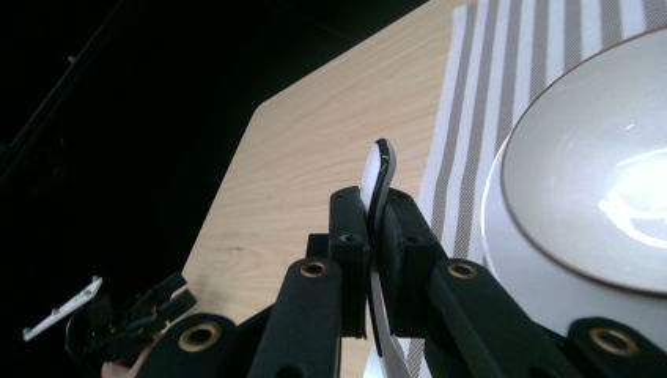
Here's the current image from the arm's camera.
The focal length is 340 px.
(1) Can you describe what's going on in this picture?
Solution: A black gripper reaches over a light wooden table, with a slim, shiny utensil between its jaws. To the right, round pale dishware with a brown rim sits on a striped placemat. The background beyond the table is dark, and another black mechanical device is visible at the lower left.
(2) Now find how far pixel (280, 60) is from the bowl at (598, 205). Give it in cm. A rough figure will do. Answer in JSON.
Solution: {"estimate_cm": 147}
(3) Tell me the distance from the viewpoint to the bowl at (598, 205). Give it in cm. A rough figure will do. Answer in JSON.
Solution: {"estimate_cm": 17}
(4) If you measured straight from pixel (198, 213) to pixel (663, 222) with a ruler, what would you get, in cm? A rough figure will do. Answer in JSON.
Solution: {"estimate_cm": 124}
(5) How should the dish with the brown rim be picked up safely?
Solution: Grip it gently by the rim and keep it level, since it could chip or break if dropped.
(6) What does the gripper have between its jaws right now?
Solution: A slim, shiny utensil
